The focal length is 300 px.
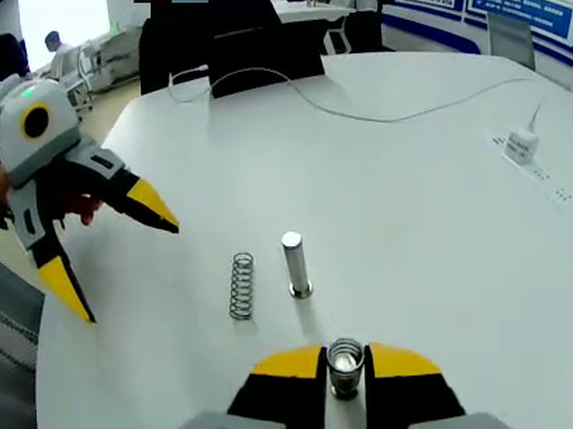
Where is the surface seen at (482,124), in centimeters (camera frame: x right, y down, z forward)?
(29.1, -13.9, 36.4)

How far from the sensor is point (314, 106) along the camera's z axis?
1.436 ft

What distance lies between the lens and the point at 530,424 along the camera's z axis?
0.340ft

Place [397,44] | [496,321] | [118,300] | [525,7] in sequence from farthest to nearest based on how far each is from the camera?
1. [397,44]
2. [525,7]
3. [118,300]
4. [496,321]

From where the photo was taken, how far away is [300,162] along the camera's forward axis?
0.330 meters

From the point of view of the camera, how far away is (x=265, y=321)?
19.9 centimetres

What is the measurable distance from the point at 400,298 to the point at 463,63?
0.732 metres

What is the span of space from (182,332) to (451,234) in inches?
9.17

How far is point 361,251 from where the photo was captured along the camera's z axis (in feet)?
0.759

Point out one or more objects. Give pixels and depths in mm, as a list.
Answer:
- loose spring (241,284): 219 mm
- white power strip (553,189): 248 mm

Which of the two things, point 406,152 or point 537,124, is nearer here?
point 406,152

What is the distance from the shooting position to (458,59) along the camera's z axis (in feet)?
2.115

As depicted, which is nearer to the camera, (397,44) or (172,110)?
(172,110)

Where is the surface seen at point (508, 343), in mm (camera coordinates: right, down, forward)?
(149, 94, 150)

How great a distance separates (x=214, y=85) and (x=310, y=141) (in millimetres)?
269

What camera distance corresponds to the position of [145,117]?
0.504 meters

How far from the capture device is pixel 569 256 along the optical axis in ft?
0.599

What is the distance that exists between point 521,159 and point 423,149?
0.133 metres
